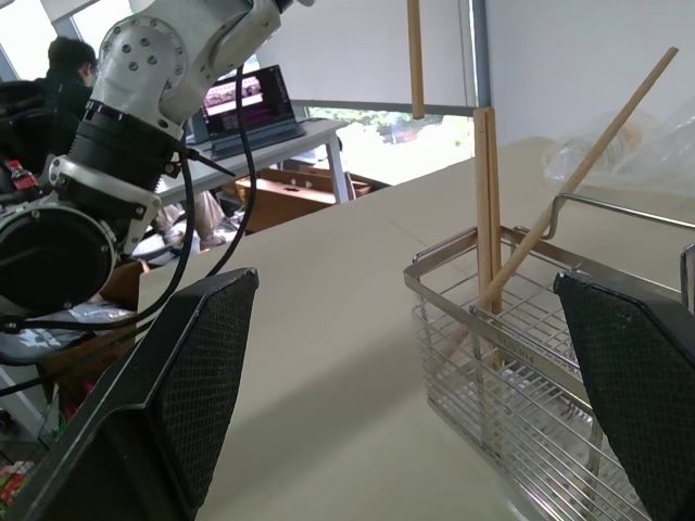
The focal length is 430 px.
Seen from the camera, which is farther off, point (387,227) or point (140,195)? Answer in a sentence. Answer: Of point (387,227) and point (140,195), the one farther from the camera is point (387,227).
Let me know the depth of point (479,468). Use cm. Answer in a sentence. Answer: The camera sees point (479,468) at a depth of 29.6 centimetres.
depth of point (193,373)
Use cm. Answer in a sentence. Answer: The distance from the camera to point (193,373) is 6.6 centimetres.
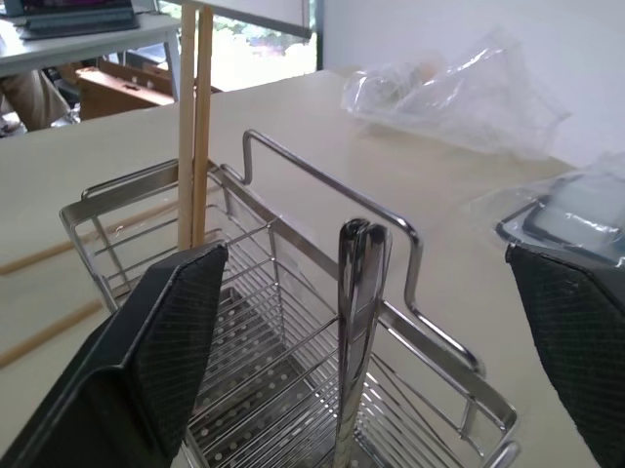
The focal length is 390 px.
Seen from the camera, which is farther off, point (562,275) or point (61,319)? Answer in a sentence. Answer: Of point (562,275) and point (61,319), the one farther from the camera is point (61,319).
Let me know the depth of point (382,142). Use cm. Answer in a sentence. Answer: The camera sees point (382,142) at a depth of 56.7 centimetres.
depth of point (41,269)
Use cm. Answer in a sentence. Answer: The distance from the camera to point (41,269) is 35.6 centimetres.
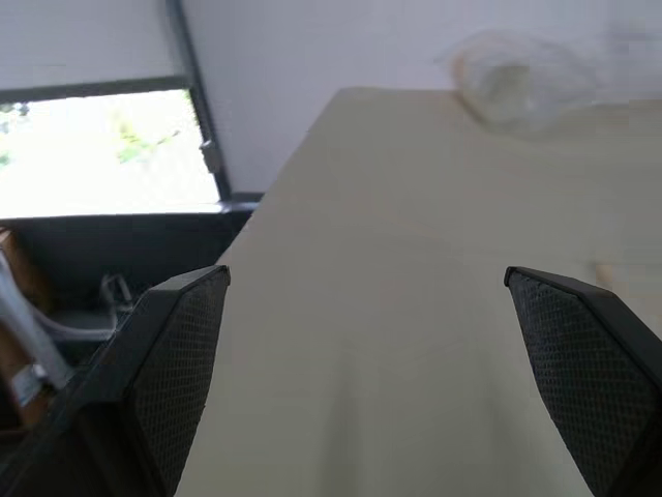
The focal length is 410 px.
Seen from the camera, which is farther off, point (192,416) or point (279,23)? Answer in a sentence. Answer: Of point (192,416) and point (279,23), the one farther from the camera is point (279,23).
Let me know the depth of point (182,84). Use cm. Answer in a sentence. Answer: The camera sees point (182,84) at a depth of 93.1 centimetres.
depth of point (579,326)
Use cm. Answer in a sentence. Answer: The distance from the camera to point (579,326) is 7.4 centimetres.
